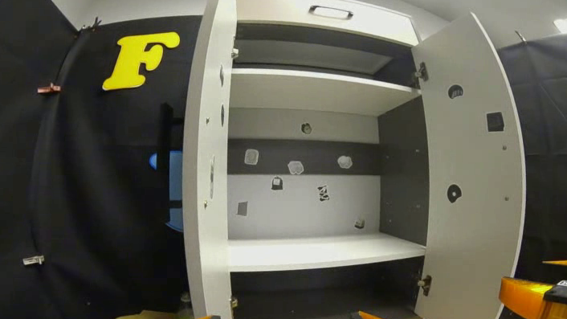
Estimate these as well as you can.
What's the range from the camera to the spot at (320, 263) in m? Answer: About 0.456 metres.
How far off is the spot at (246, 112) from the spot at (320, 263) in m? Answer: Close to 0.555 metres.
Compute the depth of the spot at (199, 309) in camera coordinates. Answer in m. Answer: Depth: 0.196 metres.
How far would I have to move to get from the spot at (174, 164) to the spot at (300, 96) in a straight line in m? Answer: Best guess: 0.455 metres.
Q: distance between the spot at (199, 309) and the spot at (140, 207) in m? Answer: Somewhere around 0.660 metres.
